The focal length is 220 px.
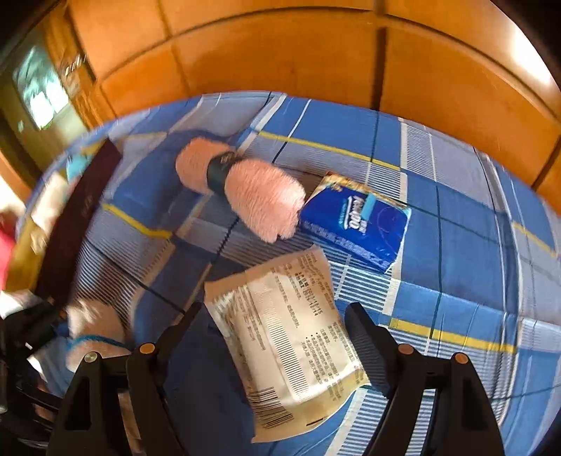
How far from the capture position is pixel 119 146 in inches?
12.73

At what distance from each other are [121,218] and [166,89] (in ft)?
1.301

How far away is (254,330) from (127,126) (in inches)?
22.04

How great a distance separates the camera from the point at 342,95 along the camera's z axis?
282 millimetres

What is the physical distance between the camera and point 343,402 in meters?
0.095

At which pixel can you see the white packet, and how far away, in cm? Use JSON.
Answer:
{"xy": [291, 340], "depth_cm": 10.8}

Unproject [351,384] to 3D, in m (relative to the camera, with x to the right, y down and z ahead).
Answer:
(0.041, 0.077, 0.096)

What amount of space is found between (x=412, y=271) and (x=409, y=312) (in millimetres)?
33

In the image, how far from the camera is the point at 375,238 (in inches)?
5.13

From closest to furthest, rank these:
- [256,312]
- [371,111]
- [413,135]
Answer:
1. [256,312]
2. [413,135]
3. [371,111]

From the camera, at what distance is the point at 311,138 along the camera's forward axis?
8.82 inches

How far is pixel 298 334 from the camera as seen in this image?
0.358 ft

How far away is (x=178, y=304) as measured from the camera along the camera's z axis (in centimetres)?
14.7

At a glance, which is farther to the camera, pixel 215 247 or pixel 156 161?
pixel 156 161

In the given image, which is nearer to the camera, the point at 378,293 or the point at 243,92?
the point at 378,293

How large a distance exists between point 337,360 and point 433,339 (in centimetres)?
8.3

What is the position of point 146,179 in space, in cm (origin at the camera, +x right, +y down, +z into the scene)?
(-16.3, -8.2, 22.8)

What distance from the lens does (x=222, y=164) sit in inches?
5.97
